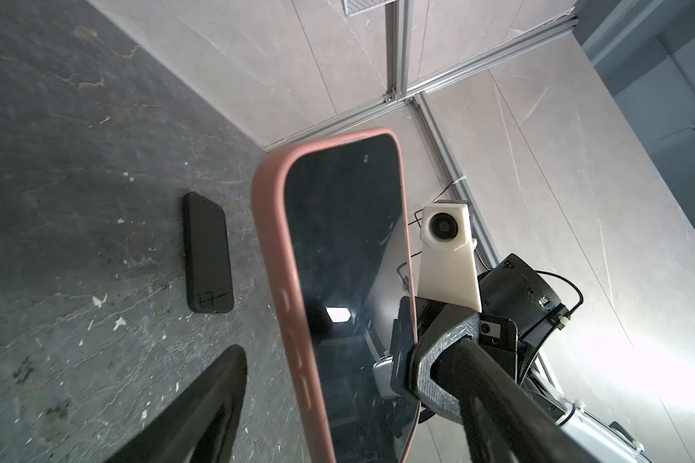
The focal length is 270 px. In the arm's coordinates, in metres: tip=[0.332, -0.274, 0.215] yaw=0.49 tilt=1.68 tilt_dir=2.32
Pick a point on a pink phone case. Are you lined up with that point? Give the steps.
Pink phone case: at (267, 191)
Spot straight below the gripper: (350, 364)
Offset right in the image ≈ -0.062 m
Offset up in the image ≈ -0.019 m, after correcting for the viewing angle (in raw pixels, the point is above the landing spot)
Image right, in the arm's axes = (cos(yaw), sin(yaw)) = (cos(0.49), sin(0.49)) = (0.882, 0.471)
Image up, in the arm's axes = (-sin(yaw), cos(yaw)) = (-0.471, 0.882)
Move = offset right · image right + offset up · image up = -0.062 · (0.882, 0.471) + (-0.019) · (-0.471, 0.882) = (-0.046, -0.046) m
Target = tip + move = (0.332, -0.274) + (-0.046, -0.046) = (0.286, -0.320) m
Length of the move = √((-0.046)² + (-0.046)²) = 0.065 m
Lined up (within 0.02 m)? 0.065 ≥ 0.02, so no
